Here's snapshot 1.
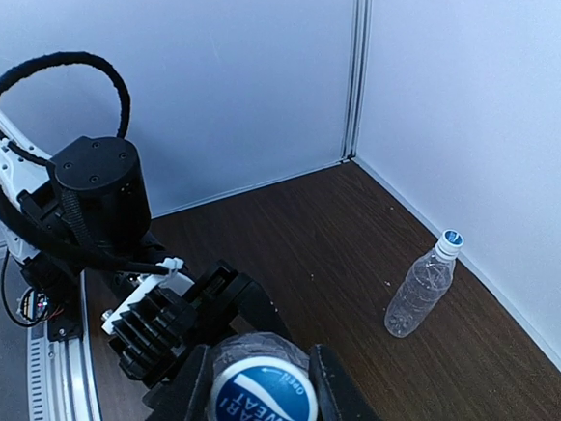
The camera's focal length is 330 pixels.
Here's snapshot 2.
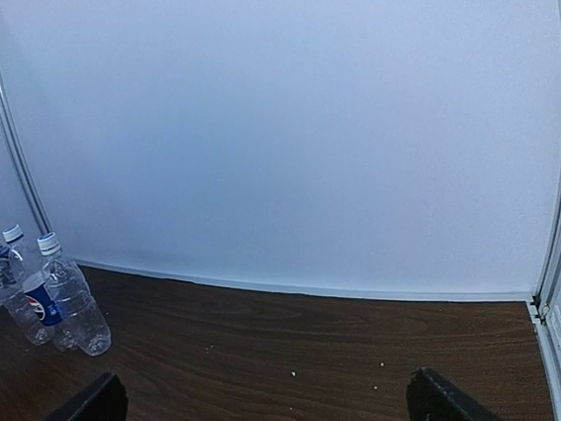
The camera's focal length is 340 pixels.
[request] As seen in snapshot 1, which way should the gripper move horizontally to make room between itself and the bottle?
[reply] left
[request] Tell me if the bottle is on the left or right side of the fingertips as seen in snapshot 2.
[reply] left
